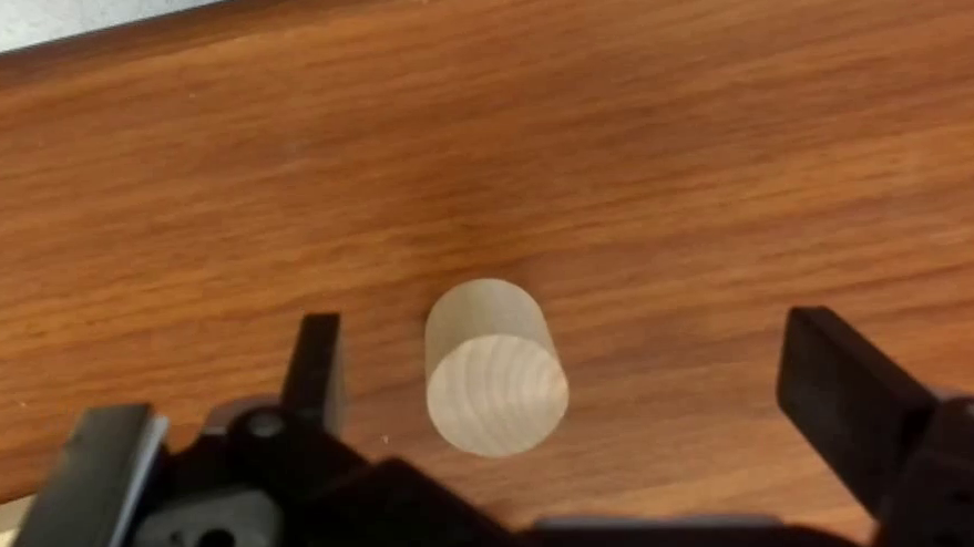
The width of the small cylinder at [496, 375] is 2.7cm.
